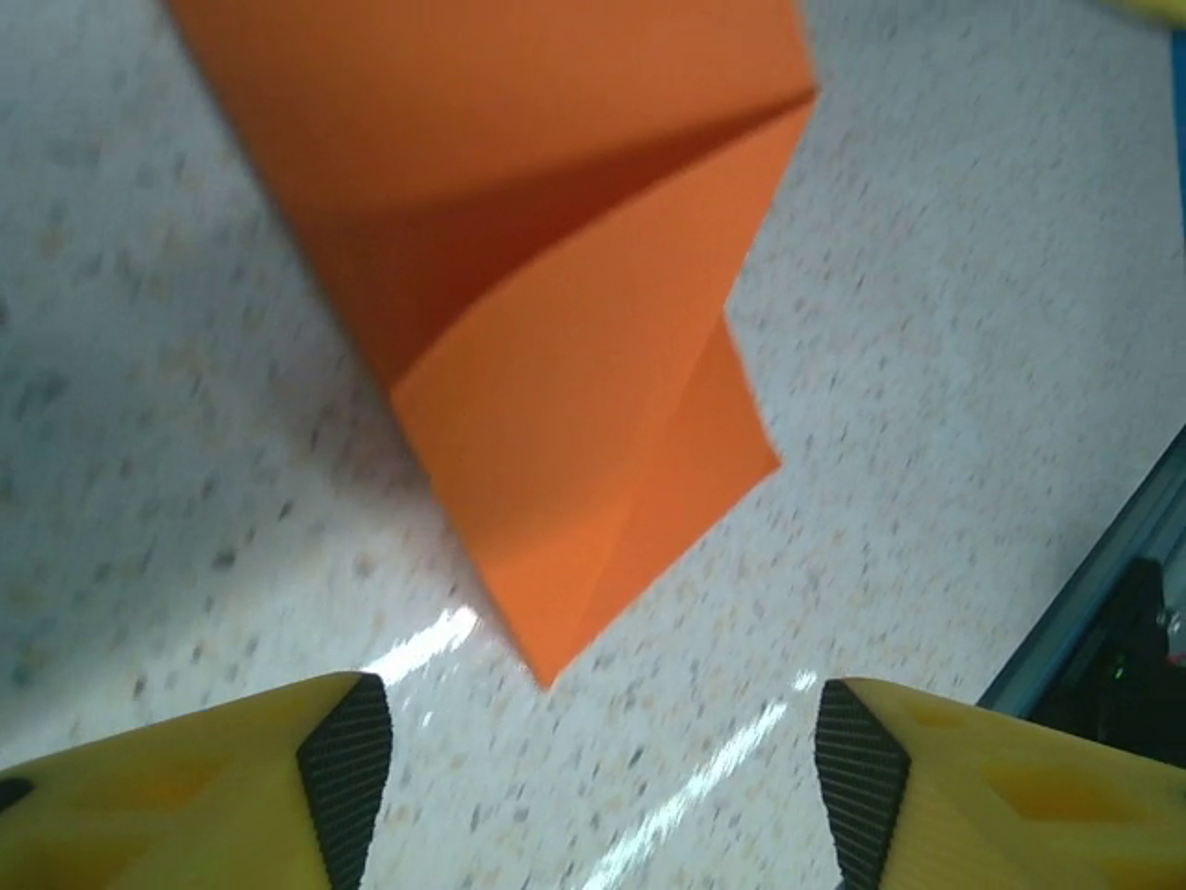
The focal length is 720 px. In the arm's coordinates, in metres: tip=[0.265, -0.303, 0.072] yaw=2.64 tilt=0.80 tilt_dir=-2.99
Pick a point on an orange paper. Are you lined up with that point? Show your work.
Orange paper: at (521, 186)
Where the gripper would land if it went straight down: (404, 612)
Gap right in the image ≈ 0.010 m
Gap up in the image ≈ 0.079 m
Image right, in the arm's axes = (cos(yaw), sin(yaw)) = (cos(2.64), sin(2.64)) = (-0.877, 0.481)
Image up, in the arm's axes = (-sin(yaw), cos(yaw)) = (-0.481, -0.877)
Move = gap right · image right + gap up · image up = 0.010 · (-0.877, 0.481) + 0.079 · (-0.481, -0.877) = (-0.047, -0.064) m
New position = tip + move = (0.265, -0.303) + (-0.047, -0.064) = (0.218, -0.367) m
Length of the move = √((-0.047)² + (-0.064)²) = 0.079 m
Lined up (within 0.02 m)? 0.079 ≥ 0.02, so no
